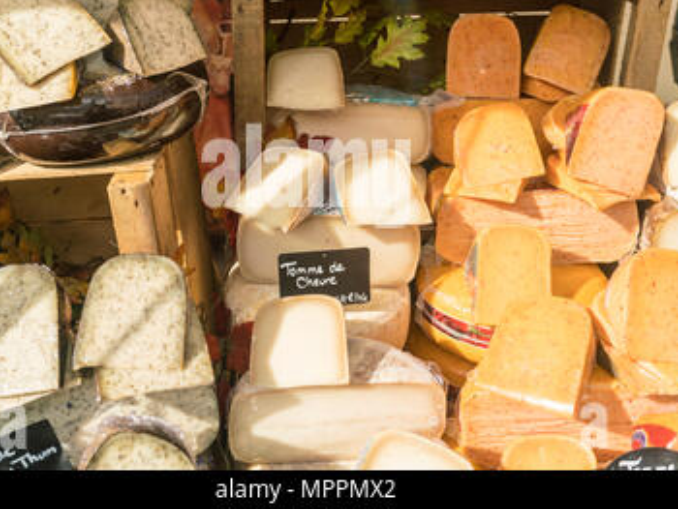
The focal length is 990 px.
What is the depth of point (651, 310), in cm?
100.0
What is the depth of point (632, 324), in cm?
99.5
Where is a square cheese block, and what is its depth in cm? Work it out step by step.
Pixel: (326, 239)
Endpoints: (237, 244), (419, 252)
Size in the image = √((419 - 237)² + (252 - 244)²) = 182 px
Physical size ≈ 20.7 cm
Depth = focal length · physical size / size in the image = 990 · 20.7 / 182 = 112.6 cm
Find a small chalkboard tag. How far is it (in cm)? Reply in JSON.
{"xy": [14, 453], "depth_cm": 90.7}
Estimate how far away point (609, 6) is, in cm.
129.7
